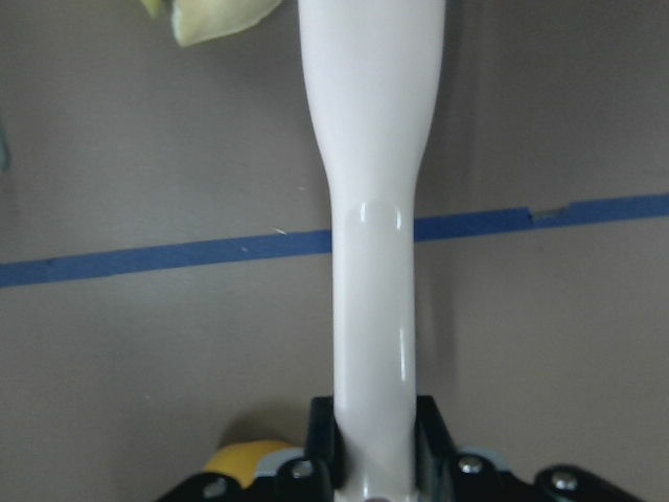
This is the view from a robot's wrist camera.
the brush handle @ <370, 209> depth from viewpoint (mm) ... 138
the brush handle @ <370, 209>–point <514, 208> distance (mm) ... 85
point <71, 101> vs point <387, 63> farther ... point <71, 101>
